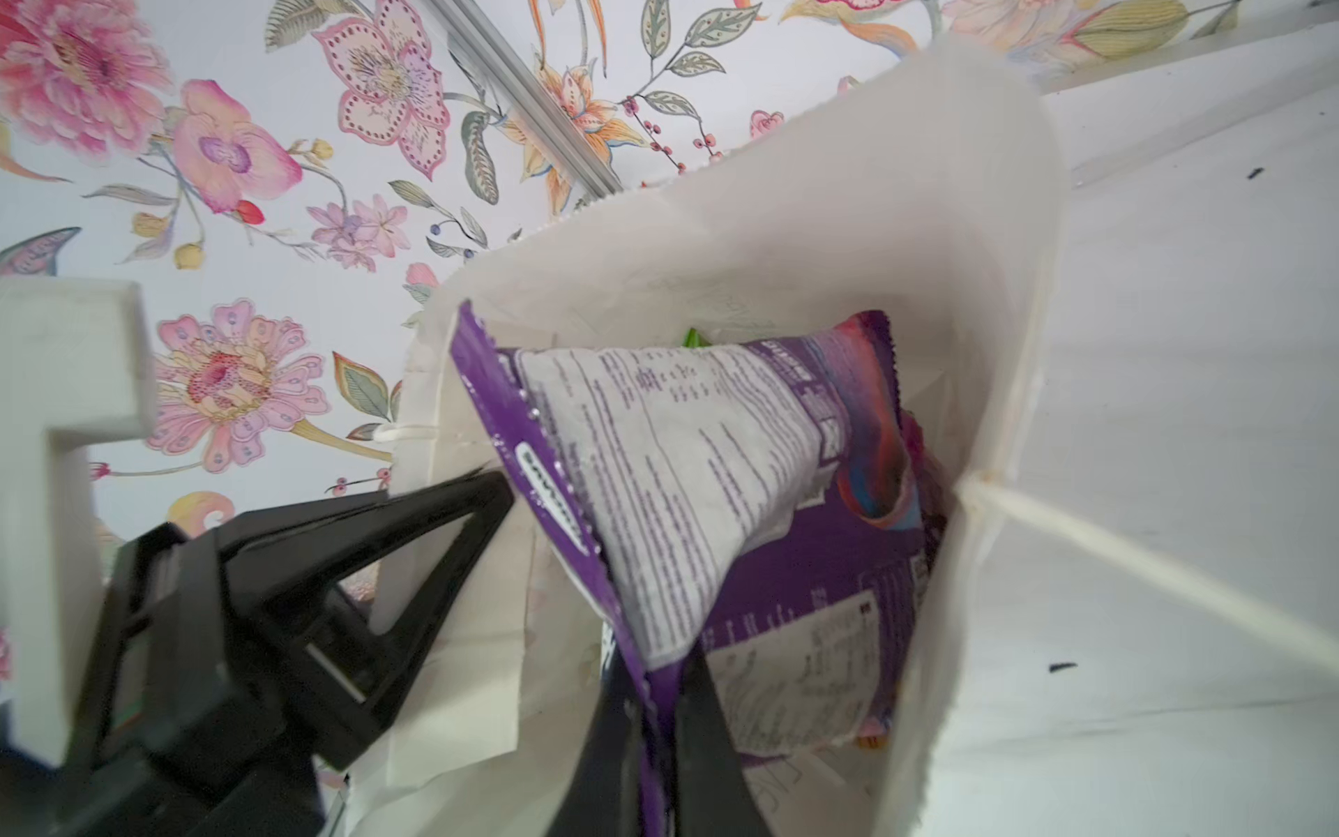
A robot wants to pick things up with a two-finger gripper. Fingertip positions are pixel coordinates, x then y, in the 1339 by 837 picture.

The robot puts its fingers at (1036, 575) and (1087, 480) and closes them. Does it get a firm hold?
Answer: Yes

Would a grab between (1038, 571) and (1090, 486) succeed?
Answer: Yes

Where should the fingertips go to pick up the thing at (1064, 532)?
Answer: [[1043, 559], [1083, 497]]

